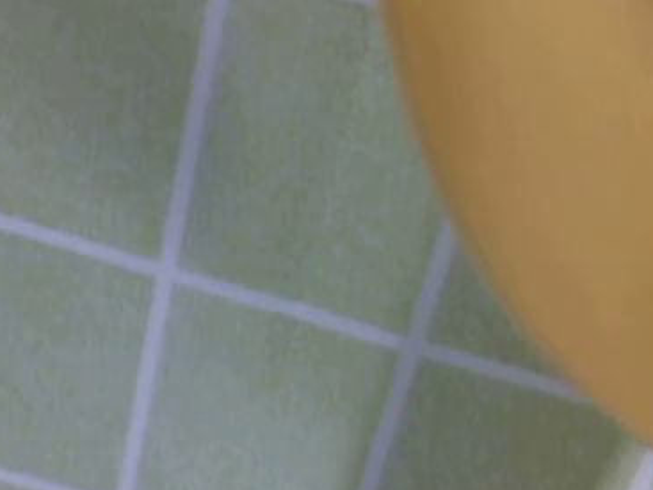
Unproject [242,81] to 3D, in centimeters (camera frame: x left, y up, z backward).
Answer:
(1.3, 2.5, -16.6)

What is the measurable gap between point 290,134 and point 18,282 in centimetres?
5.8

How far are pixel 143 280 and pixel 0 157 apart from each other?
0.031m

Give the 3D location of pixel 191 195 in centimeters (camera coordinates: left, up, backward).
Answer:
(2.2, 0.8, -17.5)

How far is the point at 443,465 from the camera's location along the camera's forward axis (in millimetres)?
185

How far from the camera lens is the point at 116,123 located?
0.173m

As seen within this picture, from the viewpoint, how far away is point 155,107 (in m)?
0.170

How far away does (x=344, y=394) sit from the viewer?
0.184 metres

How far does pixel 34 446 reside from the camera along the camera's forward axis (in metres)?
0.202

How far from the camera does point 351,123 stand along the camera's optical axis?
0.541 feet

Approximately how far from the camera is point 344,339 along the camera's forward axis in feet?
0.589

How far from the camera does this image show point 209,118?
0.169 m

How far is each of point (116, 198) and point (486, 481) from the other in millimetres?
79

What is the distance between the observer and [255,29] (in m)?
0.163

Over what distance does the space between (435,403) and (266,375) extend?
30 millimetres

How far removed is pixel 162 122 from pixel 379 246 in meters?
0.040

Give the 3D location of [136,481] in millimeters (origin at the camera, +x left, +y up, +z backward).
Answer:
(36, -45, -201)
